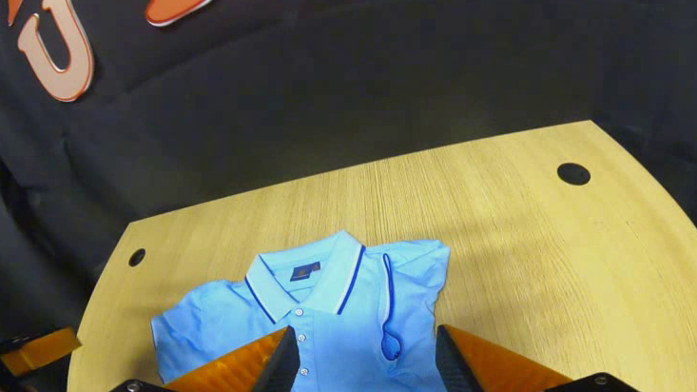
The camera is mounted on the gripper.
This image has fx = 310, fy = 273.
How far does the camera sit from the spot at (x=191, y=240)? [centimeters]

The estimated depth of the spot at (x=191, y=240) from the camera is 49.5 cm.

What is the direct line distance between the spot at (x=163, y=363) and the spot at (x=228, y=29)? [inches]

The Euclidean distance from the spot at (x=163, y=363) to the spot at (x=228, y=29) measures 19.2 in.

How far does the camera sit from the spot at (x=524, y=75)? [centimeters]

The spot at (x=524, y=75) appears at a camera distance of 34.6 cm.

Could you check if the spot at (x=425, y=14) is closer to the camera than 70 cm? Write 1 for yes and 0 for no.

1

